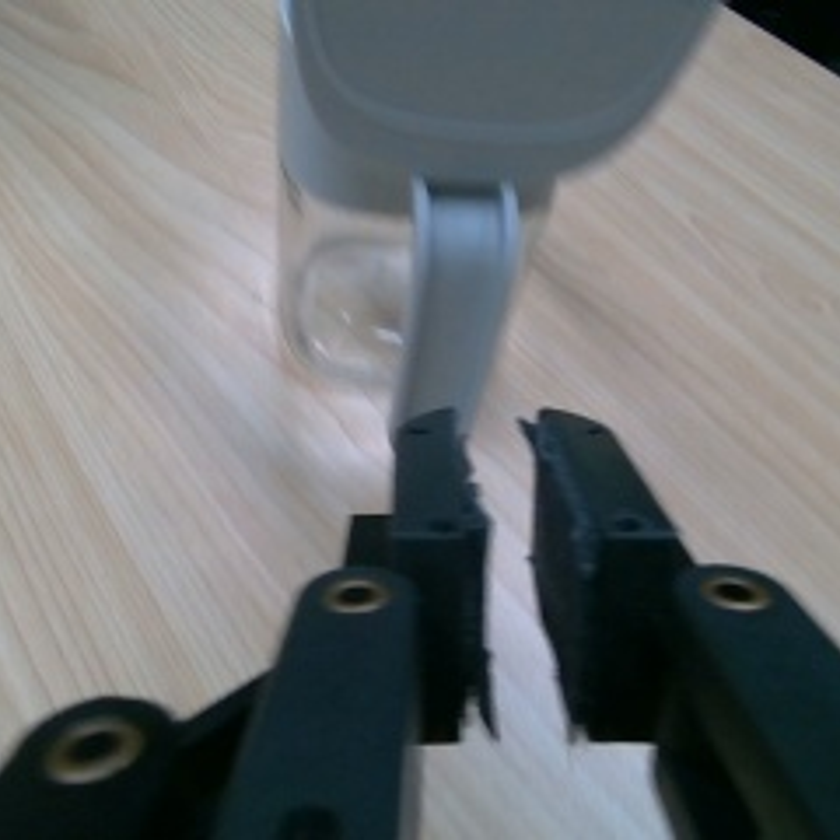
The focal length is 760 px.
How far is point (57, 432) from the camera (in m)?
0.218
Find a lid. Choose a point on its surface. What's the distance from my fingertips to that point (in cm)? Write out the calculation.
Where the fingertips would meet: pixel (493, 463), depth ≈ 11.2 cm
Lid: pixel (467, 89), depth ≈ 14.9 cm
Forward = object depth - fingertip depth = 14.9 - 11.2 = 3.7 cm
Right of the fingertips ≈ -0.2 cm
Down from the fingertips ≈ -7.1 cm
Distance = √(forward² + right² + down²) = √(3.7² + (-0.2)² + (-7.1)²) = 8.0 cm
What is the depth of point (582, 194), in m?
0.327
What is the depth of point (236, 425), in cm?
22.9
